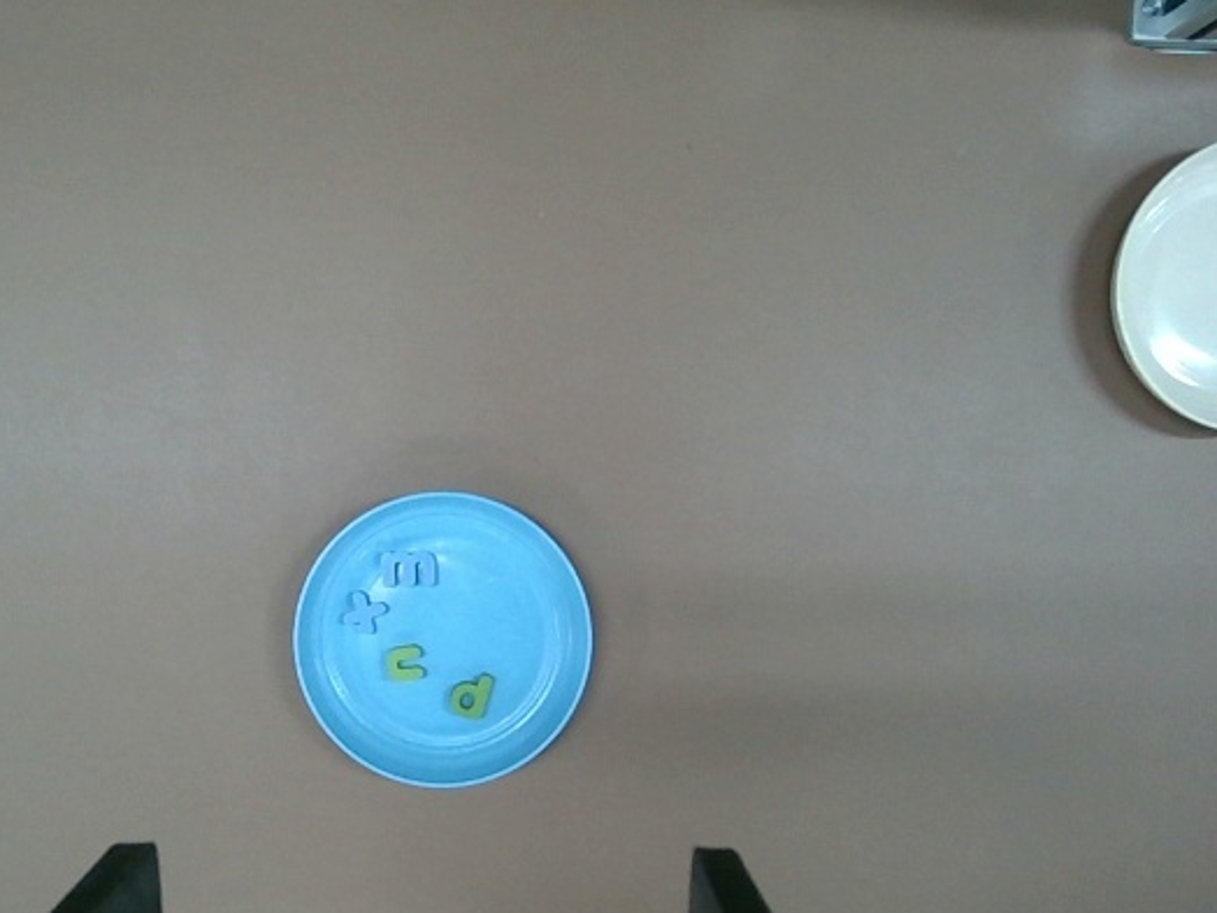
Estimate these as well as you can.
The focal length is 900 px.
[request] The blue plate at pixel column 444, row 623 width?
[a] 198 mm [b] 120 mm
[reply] a
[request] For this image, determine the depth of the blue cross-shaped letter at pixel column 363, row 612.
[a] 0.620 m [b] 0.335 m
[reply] a
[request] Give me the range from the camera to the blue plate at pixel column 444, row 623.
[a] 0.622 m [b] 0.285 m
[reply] a
